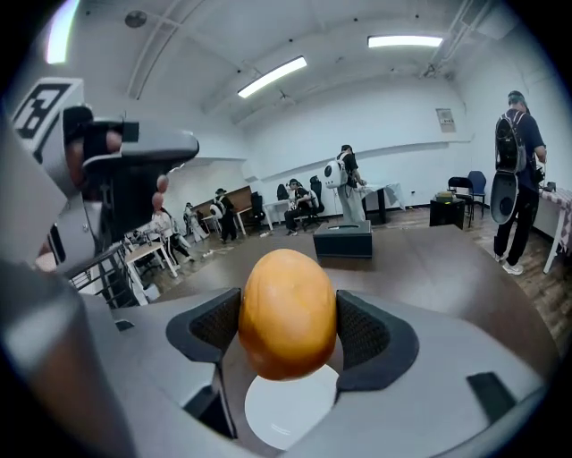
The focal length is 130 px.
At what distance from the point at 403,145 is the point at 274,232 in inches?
157.17

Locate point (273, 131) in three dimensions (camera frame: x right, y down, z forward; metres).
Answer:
(-0.428, -2.751, 3.584)

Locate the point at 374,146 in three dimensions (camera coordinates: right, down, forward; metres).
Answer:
(2.095, -1.894, 2.704)

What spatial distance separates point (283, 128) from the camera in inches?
135.03

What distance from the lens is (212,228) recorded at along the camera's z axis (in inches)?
220.53

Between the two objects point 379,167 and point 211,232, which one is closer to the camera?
point 379,167

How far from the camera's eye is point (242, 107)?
2982 mm

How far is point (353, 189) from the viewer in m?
2.142

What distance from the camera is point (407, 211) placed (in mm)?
2728

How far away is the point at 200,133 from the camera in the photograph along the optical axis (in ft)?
8.322

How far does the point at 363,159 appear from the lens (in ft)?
9.721

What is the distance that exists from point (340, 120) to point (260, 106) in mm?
2170

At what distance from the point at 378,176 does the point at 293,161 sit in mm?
2317

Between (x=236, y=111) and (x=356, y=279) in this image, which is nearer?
(x=356, y=279)

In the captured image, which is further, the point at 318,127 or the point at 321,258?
the point at 318,127

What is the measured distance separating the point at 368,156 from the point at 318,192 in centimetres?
157.7

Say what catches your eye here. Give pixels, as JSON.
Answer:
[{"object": "white plate", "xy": [290, 407]}, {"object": "food", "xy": [286, 309]}]

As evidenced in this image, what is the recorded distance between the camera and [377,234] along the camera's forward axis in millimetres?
561
